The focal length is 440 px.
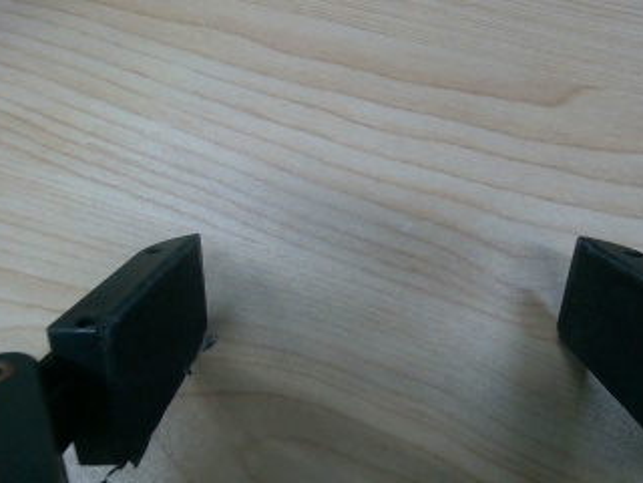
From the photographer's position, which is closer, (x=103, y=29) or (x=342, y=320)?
(x=342, y=320)

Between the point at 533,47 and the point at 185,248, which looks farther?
the point at 533,47

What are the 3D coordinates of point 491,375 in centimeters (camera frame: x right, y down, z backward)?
(3.7, 2.9, -9.4)

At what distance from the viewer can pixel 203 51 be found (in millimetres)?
146

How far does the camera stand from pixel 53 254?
0.372 ft

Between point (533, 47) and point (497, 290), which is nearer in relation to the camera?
point (497, 290)

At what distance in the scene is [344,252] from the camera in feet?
0.359

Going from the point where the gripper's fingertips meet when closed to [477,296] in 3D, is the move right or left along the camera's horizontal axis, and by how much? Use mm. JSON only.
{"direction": "right", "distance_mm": 24}

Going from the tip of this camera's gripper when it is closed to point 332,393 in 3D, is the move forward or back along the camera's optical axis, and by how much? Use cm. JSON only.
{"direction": "back", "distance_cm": 1.8}

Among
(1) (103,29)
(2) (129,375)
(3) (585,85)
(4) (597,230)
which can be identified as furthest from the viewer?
(1) (103,29)

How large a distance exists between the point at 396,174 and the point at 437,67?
45 mm

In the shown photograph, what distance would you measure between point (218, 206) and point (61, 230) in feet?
0.135

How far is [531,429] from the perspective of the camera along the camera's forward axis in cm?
8.8

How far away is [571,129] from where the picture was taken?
12.4cm

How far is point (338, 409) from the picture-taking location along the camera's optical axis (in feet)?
0.303

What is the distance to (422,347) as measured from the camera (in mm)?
98

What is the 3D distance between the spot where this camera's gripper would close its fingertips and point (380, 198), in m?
0.019

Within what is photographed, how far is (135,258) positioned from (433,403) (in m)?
0.066

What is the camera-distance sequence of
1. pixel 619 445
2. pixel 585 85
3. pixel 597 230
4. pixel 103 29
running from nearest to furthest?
pixel 619 445, pixel 597 230, pixel 585 85, pixel 103 29

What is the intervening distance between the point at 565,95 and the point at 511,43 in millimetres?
27

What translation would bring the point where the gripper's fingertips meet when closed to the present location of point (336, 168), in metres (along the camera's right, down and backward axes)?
(-0.009, -0.027, -0.010)

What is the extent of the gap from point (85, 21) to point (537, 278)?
6.65 inches

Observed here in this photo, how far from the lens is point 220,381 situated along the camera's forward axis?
9.7cm

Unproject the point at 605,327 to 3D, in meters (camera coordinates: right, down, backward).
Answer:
(0.050, 0.015, -0.074)

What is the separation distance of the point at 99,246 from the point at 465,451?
9.9 centimetres

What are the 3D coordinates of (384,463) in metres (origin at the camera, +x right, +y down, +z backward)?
(0.013, 0.045, -0.087)

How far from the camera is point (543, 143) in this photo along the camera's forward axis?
122 mm
